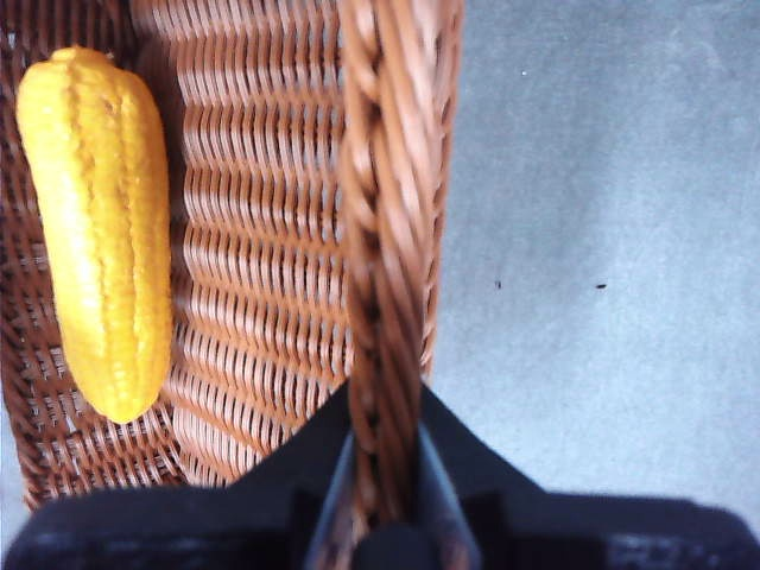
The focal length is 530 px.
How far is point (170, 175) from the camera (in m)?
0.214
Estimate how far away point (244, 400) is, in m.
0.205
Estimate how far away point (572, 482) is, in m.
0.303
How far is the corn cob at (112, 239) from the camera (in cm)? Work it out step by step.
Real size ≈ 13.8 cm
Edges: (74, 47), (147, 410)
Size in the image = √((147 - 74)² + (410 - 47)²) = 370 px
Distance = focal length × real size / size in the image = 530 × 13.8 / 370 = 19.8 cm
